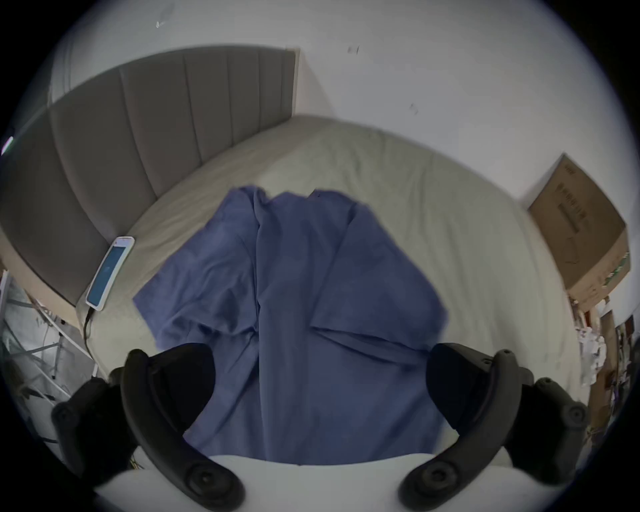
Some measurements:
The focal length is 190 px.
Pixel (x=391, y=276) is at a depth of 0.249 m.
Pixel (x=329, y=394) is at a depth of 0.163 m.
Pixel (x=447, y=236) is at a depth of 0.335 m.
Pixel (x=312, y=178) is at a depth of 0.391 m.
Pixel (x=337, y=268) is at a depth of 0.254 m.
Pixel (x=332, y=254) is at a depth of 0.264 m.
